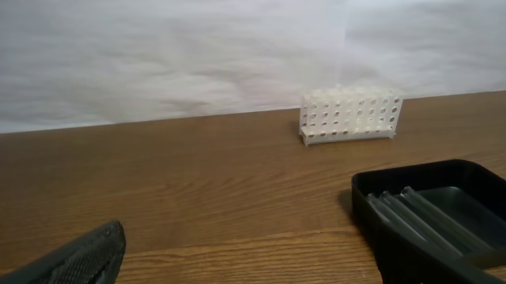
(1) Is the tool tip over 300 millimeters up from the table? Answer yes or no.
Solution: no
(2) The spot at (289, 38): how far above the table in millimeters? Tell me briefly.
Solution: Its height is 168 millimeters.
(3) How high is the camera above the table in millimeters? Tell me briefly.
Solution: The camera is at 257 millimeters.
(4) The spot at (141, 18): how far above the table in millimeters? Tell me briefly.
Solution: Its height is 228 millimeters.
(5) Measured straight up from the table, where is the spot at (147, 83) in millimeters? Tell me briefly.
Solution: Its height is 93 millimeters.
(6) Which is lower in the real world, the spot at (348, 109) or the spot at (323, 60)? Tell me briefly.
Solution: It's the spot at (348, 109).
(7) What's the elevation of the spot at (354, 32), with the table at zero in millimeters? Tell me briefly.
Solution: It's 172 millimeters up.
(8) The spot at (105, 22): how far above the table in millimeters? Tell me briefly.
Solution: It's 225 millimeters up.
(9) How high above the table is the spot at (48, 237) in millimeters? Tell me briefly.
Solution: It's 0 millimeters up.
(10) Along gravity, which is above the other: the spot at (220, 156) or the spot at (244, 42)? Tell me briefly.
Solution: It's the spot at (244, 42).
